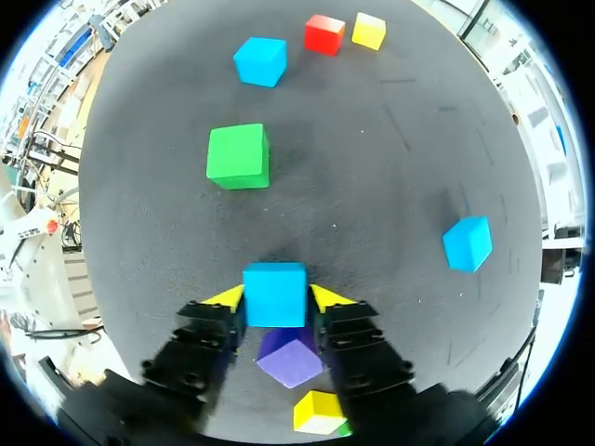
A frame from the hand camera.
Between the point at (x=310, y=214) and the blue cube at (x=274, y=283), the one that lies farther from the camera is the point at (x=310, y=214).
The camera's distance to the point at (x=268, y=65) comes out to 0.11 metres.
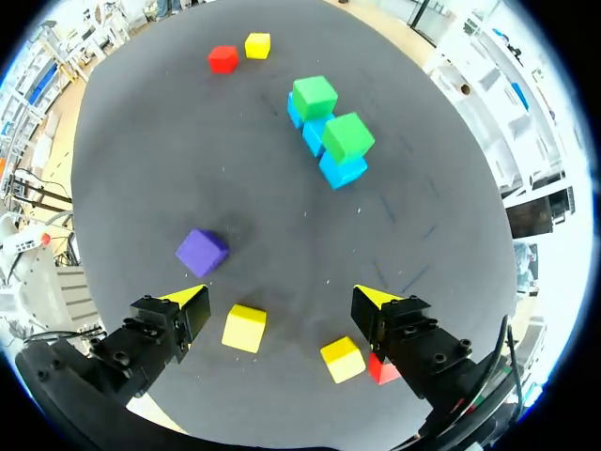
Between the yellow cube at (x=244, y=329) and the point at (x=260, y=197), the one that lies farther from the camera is the point at (x=260, y=197).
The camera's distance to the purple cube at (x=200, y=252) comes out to 0.14 metres.
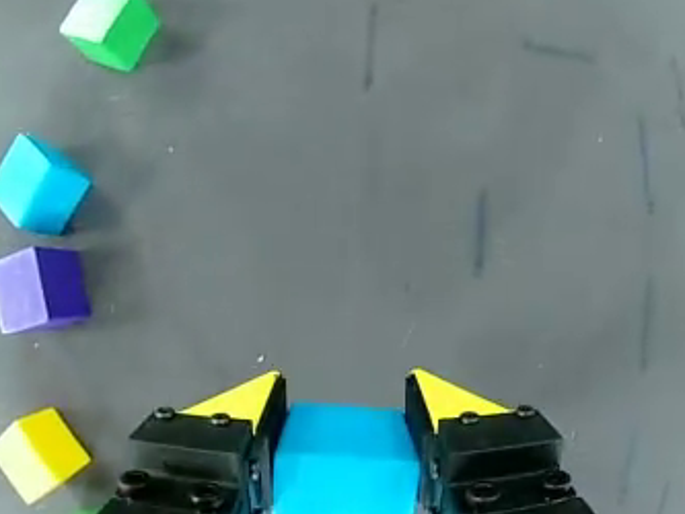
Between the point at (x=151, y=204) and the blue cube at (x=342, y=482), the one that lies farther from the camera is the point at (x=151, y=204).
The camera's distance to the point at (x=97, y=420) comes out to 0.16 metres.
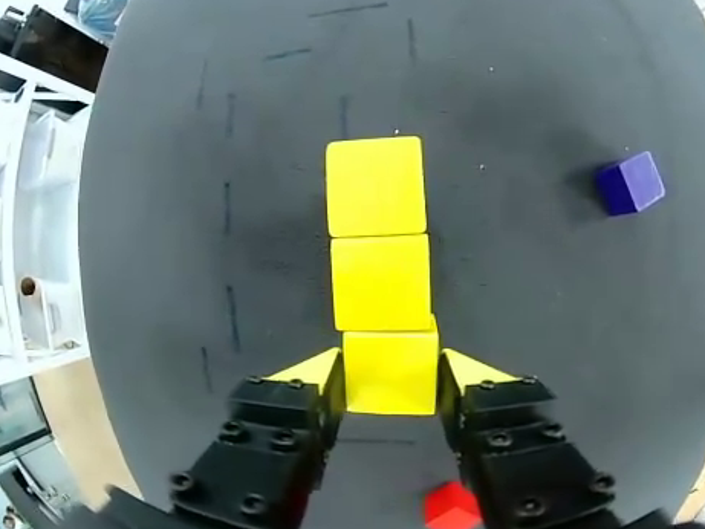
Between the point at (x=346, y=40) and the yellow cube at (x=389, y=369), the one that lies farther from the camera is the point at (x=346, y=40).
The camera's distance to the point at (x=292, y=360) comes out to 0.20 metres.
